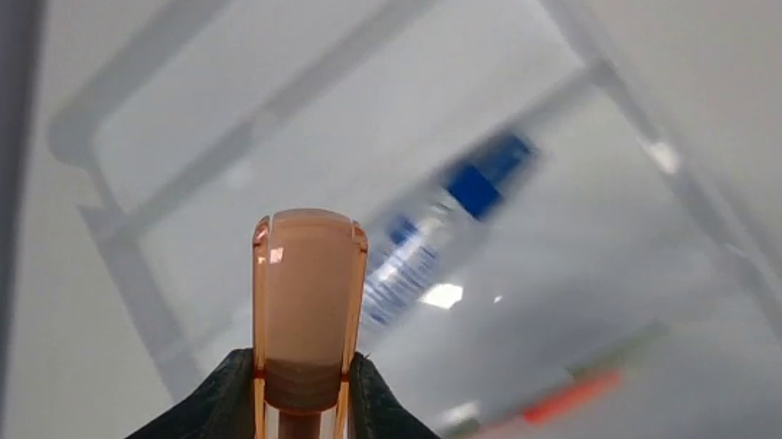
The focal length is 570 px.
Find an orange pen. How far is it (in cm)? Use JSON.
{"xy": [307, 251], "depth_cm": 12.7}
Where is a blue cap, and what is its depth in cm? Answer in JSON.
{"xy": [478, 181], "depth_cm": 26.3}
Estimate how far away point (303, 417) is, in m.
0.140
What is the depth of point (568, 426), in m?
0.263
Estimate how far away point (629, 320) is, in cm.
25.1
